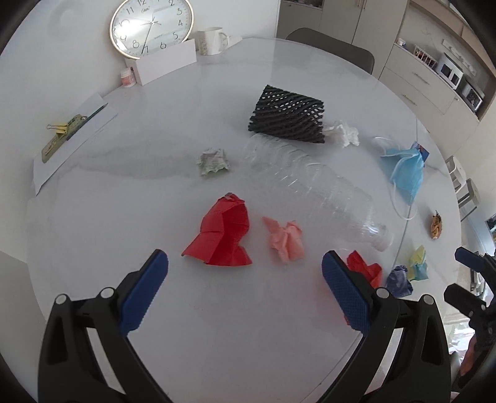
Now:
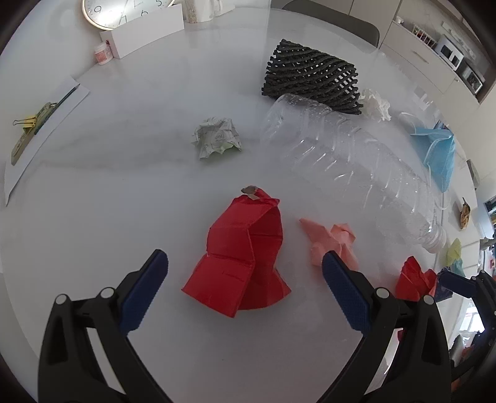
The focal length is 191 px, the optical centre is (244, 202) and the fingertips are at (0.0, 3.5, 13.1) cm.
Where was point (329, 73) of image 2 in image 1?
[300, 112]
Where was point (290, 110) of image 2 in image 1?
[258, 145]
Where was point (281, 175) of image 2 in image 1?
[253, 188]
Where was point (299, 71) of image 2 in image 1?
[276, 112]
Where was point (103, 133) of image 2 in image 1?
[129, 149]
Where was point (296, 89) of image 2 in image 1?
[273, 126]
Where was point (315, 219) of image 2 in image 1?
[272, 217]
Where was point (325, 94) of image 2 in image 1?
[294, 129]
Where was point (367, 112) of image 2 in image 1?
[334, 140]
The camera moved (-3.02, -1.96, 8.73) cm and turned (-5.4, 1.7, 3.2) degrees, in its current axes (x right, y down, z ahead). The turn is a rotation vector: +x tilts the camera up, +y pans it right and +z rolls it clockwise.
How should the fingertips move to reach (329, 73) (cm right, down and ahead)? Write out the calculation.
Match in image 1: (300, 112)
Lens distortion: too large to triangulate
Depth by eye ≈ 17.4 cm
Right of the camera ≈ 10.3 cm
Down from the camera ≈ -15.4 cm
Offset = (right, down, depth) − fingertips = (10.3, -15.4, 17.4) − (0.0, 3.5, 13.1) = (10.3, -18.9, 4.3) cm
Between the fingers? no
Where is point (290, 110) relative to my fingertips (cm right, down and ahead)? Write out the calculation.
Match in image 1: (258, 145)
Lens distortion: too large to triangulate
Depth by eye ≈ 14.2 cm
Right of the camera ≈ 3.8 cm
Down from the camera ≈ -7.6 cm
Offset = (right, down, depth) − fingertips = (3.8, -7.6, 14.2) − (0.0, 3.5, 13.1) = (3.8, -11.1, 1.1) cm
Between the fingers? no
